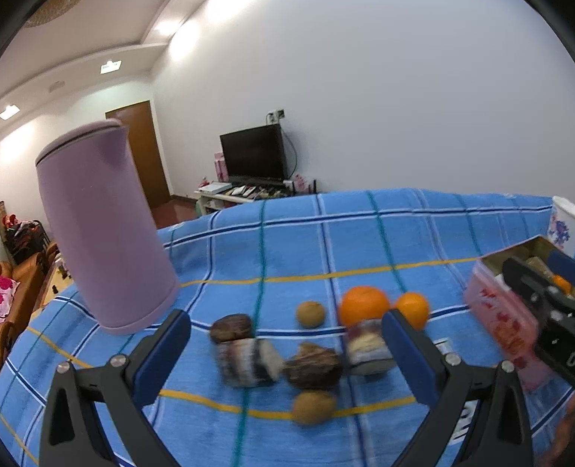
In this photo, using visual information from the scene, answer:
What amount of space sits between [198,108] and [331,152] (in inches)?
75.28

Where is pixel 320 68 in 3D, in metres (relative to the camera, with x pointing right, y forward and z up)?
(0.226, 1.245, 1.120)

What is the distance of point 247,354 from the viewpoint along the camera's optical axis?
140 millimetres

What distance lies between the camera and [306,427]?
11.1 centimetres

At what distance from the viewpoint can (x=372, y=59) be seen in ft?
3.29

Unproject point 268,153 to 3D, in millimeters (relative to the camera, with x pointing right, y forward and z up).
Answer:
(-144, 1709, 623)

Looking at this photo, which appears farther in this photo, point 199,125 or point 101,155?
point 199,125

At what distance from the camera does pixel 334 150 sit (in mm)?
1478

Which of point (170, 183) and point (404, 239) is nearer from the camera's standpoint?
point (404, 239)

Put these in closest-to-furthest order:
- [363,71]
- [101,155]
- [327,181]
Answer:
[101,155] → [363,71] → [327,181]

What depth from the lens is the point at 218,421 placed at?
11.5 centimetres

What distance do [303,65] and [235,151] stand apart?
98.7 cm

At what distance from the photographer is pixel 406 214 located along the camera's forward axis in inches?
11.33

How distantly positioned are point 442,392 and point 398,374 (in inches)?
4.42

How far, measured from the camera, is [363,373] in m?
0.14

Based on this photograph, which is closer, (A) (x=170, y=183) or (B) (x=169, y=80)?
(B) (x=169, y=80)

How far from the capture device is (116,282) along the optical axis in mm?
188

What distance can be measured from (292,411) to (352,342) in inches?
2.57

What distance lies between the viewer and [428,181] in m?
1.12

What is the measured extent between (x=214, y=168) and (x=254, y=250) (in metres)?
2.59

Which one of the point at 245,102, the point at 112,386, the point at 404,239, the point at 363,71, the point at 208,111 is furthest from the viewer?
the point at 208,111

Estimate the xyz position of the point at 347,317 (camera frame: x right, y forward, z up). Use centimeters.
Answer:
(4.9, 17.1, -6.7)

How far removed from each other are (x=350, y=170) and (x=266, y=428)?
1.52 m
